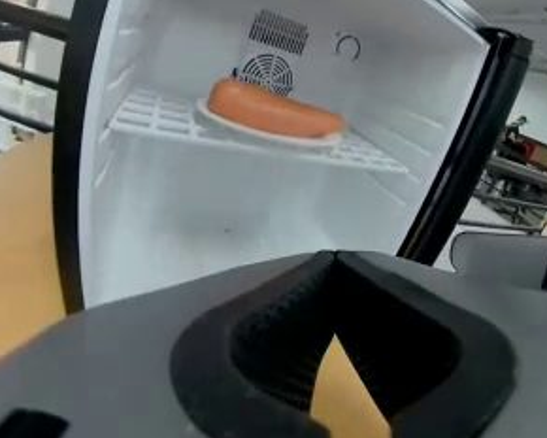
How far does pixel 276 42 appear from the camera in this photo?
0.359 m

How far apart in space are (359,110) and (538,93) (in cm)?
690.5

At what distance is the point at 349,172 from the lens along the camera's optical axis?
482 millimetres

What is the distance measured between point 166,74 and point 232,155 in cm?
16.0

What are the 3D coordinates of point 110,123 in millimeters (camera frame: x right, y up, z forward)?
(-135, 67, 215)

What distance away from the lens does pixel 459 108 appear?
28.5 cm

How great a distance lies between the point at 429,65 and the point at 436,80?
0.092ft

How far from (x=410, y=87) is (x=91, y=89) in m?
0.385

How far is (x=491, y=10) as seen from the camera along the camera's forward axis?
2478mm

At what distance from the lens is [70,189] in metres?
0.205

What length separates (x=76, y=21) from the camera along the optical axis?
0.136 m

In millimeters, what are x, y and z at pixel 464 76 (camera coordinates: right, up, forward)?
(236, 163, 269)

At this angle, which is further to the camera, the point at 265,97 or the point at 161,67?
the point at 161,67

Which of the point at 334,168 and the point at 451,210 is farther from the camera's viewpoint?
the point at 334,168

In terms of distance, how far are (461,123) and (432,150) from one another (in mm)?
51

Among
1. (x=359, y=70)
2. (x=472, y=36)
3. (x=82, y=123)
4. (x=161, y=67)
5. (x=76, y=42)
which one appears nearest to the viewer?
(x=76, y=42)

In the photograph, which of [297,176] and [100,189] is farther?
[297,176]

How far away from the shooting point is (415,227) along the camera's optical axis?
380mm

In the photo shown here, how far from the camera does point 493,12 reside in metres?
2.492

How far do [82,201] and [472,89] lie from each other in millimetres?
423

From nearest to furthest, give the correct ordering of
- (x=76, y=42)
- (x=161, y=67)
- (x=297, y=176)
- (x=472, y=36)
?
(x=76, y=42) < (x=472, y=36) < (x=161, y=67) < (x=297, y=176)

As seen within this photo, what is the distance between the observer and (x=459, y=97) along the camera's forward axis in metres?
0.282

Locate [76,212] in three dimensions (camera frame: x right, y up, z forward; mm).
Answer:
(-155, -4, 219)
